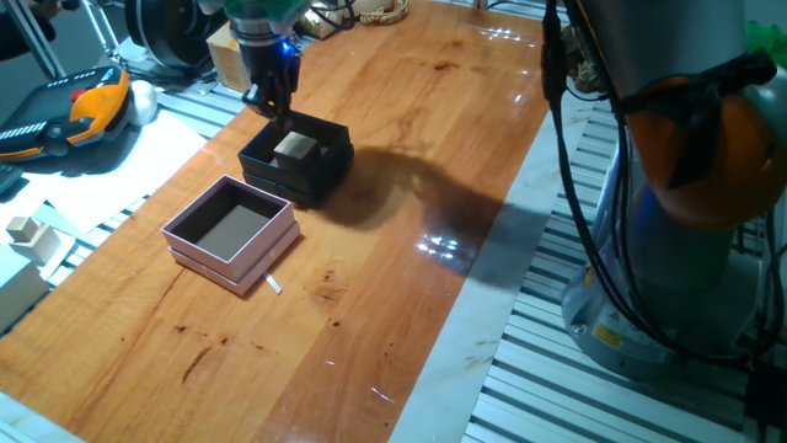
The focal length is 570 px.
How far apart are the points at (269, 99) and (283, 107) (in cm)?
6.3
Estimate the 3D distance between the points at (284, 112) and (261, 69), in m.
0.134
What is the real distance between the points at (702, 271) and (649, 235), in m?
0.068
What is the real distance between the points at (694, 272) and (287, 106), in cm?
65.2
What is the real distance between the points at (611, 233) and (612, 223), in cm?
1.3
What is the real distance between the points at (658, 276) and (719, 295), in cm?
7.7
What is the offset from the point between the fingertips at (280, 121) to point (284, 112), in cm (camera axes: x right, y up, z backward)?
0.6, 1.5, -0.3
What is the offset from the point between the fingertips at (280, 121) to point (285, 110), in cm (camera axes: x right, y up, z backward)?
0.9, 1.8, 0.3
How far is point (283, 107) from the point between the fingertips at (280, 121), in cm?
2.3
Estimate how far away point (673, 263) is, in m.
0.653
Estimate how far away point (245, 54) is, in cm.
82.5
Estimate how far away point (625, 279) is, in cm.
69.0
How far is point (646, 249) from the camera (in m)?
0.668
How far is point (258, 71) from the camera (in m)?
0.838
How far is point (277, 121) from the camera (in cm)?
92.9
